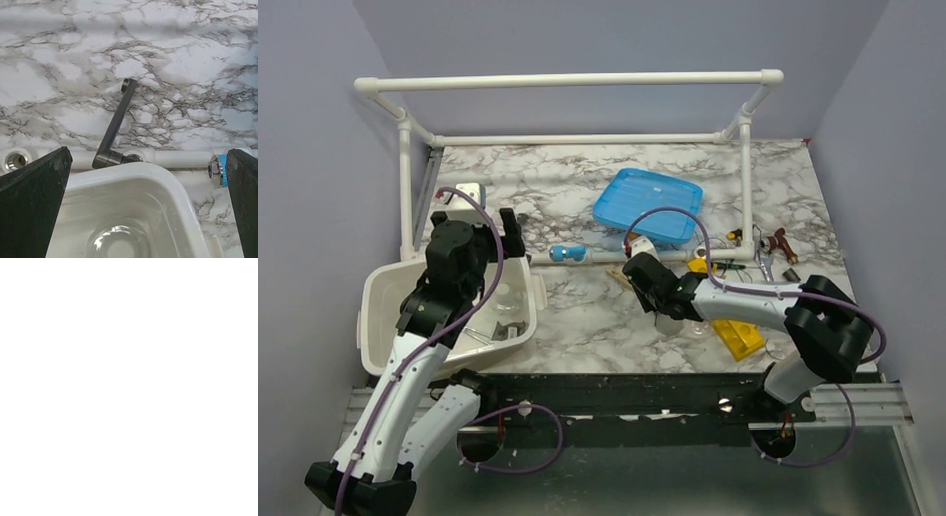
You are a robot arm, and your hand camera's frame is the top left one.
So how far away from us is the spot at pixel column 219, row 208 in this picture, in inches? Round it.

15 inches

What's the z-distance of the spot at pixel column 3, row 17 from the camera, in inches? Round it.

21 inches

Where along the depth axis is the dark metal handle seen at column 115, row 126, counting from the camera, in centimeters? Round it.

36 centimeters

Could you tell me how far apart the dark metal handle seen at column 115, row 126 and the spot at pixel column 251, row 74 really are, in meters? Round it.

0.29 meters

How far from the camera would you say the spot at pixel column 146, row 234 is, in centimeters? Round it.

38 centimeters

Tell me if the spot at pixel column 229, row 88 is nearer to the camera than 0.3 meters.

No

